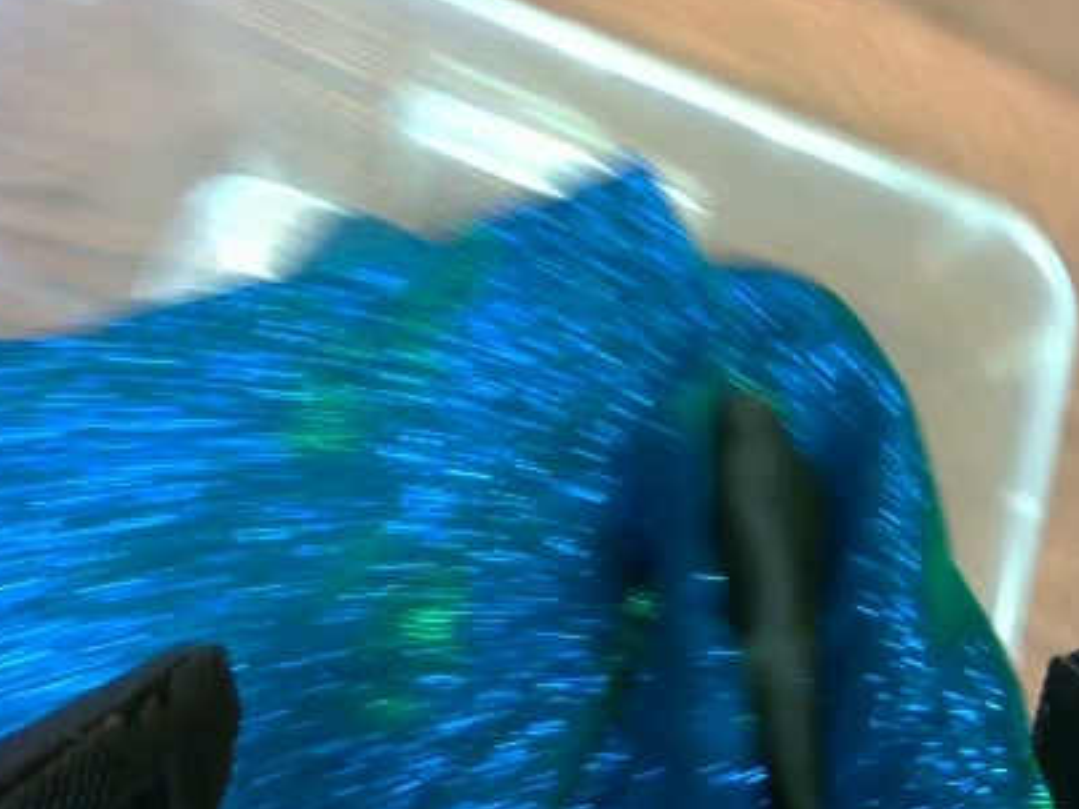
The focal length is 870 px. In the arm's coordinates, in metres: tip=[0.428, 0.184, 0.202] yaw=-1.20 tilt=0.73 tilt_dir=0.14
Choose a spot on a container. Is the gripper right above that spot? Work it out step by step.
Container: pixel (124, 76)
Spot straight below the gripper: (545, 660)
Offset right in the picture: about -0.156 m
Offset up in the picture: about 0.205 m
Picture right, in the arm's axes = (cos(yaw), sin(yaw)) = (cos(-1.20), sin(-1.20)) = (0.362, -0.932)
Picture up, in the arm's axes = (-sin(yaw), cos(yaw)) = (0.932, 0.362)
Move = offset right * picture right + offset up * picture up = -0.156 * (0.362, -0.932) + 0.205 * (0.932, 0.362) = (0.135, 0.220) m
New position = tip + move = (0.428, 0.184) + (0.135, 0.220) = (0.563, 0.404) m
Distance to move = sqrt(0.135^2 + 0.220^2) = 0.258 m
Lined up (within 0.02 m)? 0.258 >= 0.02, so no
